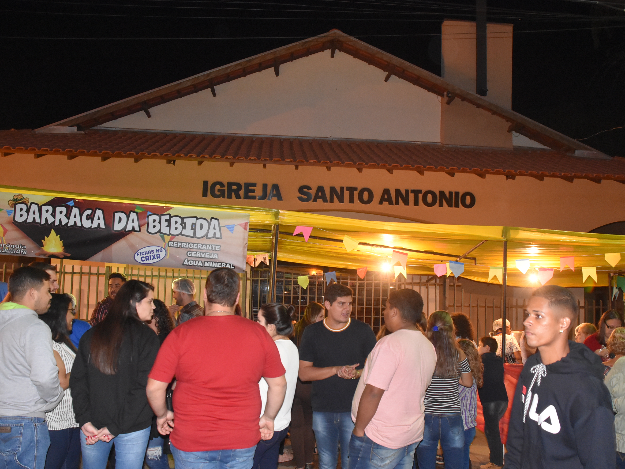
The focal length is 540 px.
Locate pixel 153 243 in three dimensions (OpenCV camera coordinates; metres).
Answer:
(-1.69, 0.10, 5.78)

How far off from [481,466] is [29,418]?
5425mm

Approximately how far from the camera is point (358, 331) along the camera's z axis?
16.2 feet

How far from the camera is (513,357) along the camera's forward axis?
26.6 ft

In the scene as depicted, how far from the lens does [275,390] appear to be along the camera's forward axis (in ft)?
11.3

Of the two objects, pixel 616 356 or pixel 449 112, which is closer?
pixel 616 356

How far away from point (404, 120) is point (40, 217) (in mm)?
8218

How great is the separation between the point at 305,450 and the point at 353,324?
2.18 meters

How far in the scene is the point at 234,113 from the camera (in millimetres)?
11686

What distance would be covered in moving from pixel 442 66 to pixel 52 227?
1044 cm

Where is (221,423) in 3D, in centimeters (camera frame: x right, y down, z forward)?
(-53, 111, 318)

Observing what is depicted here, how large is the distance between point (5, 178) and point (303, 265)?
258 inches

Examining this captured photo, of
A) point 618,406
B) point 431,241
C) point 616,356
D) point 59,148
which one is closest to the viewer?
point 618,406

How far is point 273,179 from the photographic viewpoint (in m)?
10.3

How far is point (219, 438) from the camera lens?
318cm

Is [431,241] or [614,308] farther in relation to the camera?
[614,308]

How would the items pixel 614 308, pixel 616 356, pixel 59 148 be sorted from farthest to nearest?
1. pixel 614 308
2. pixel 59 148
3. pixel 616 356

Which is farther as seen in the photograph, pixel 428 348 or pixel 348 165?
pixel 348 165

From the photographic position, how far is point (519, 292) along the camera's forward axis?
12.9 meters

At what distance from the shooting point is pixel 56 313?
4071 mm

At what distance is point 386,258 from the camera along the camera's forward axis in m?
9.33

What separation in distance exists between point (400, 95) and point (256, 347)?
9.75m

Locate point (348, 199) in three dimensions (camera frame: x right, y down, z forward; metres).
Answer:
(0.69, -0.66, 10.36)
